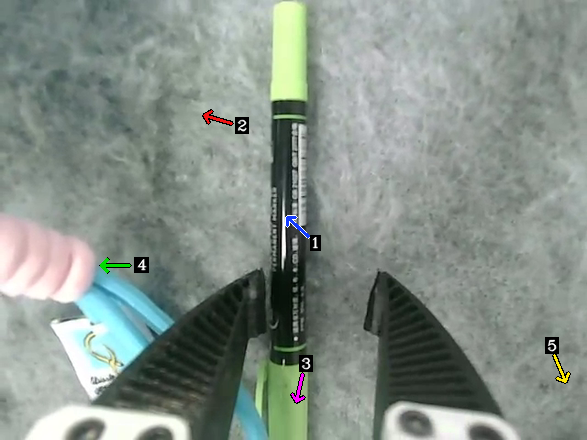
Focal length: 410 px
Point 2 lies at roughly 12.7 cm from the camera.
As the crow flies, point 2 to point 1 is 4.0 cm.
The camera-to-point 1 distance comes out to 12.4 cm.
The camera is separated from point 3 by 12.8 cm.
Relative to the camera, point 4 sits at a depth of 12.8 cm.
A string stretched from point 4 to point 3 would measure 7.3 cm.
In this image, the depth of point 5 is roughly 14.2 cm.
